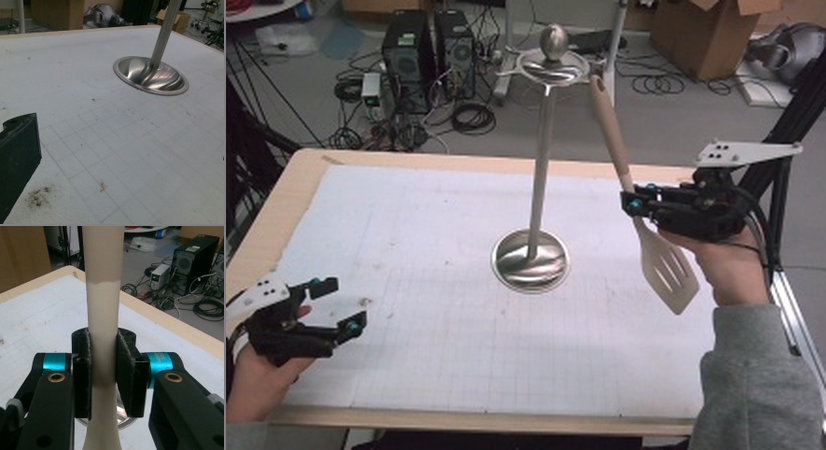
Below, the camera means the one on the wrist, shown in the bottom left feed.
How far from the surface at (91, 235) is the surface at (165, 335)?
Around 44.8 centimetres
So how far away from us is the surface at (165, 335) in this picture?
Around 50.2 centimetres
Please tell me whether the surface at (202, 268) or the surface at (91, 235) is farther from the camera.
The surface at (202, 268)
Report the point-to-point distance between the surface at (202, 268) and the surface at (198, 280).
Around 11.4 centimetres
Pick the farther one: the surface at (28, 396) or the surface at (188, 328).
The surface at (188, 328)
Range to the surface at (130, 238)?
Around 270.4 centimetres
Distance of the surface at (198, 280) from the lens?
Around 167.1 centimetres
